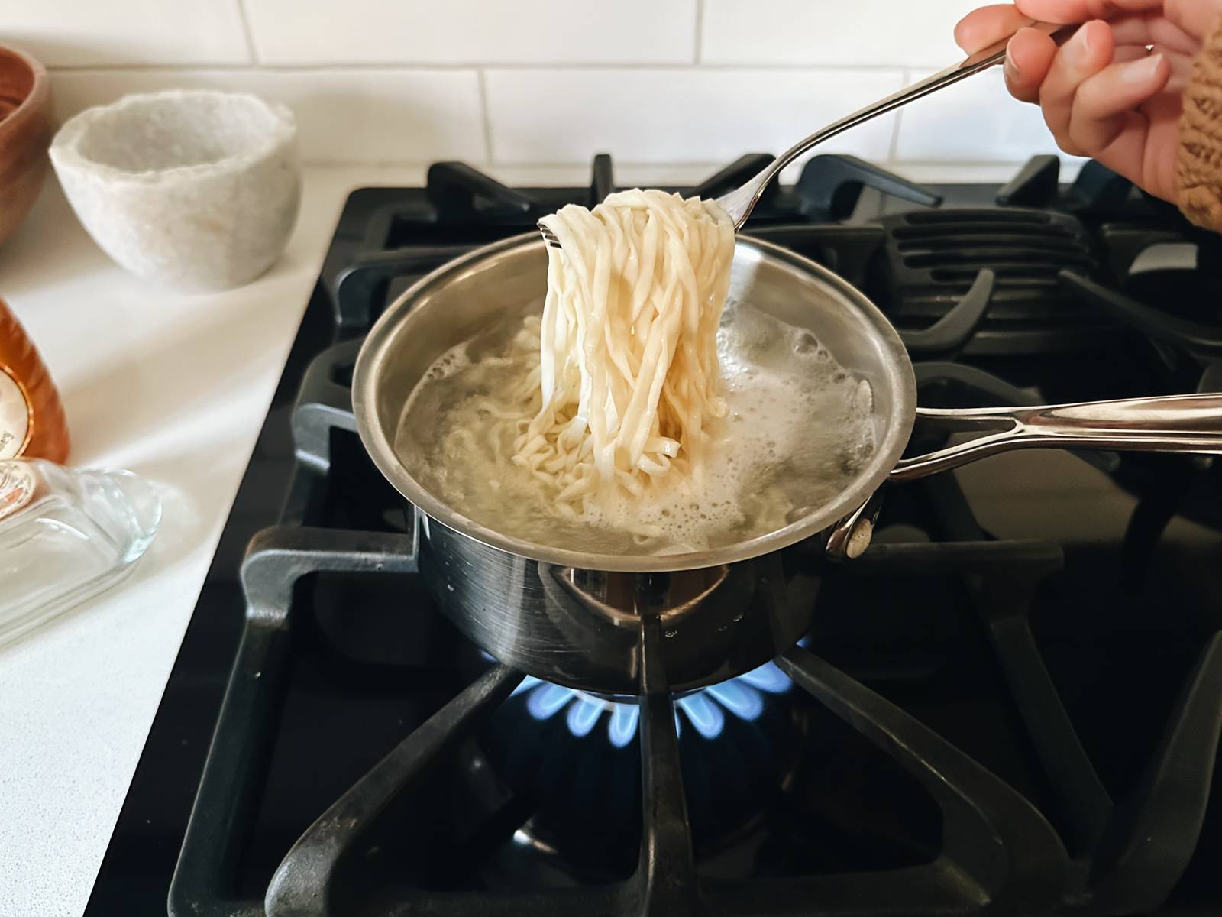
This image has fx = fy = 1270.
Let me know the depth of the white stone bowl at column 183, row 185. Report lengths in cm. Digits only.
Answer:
50.3
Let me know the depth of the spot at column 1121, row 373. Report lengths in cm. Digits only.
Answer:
51.6
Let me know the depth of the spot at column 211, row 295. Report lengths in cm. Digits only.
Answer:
55.8
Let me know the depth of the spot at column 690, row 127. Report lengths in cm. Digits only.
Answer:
61.5
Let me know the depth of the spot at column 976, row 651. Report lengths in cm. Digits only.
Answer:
42.1
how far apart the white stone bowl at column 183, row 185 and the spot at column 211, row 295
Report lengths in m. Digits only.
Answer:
0.067
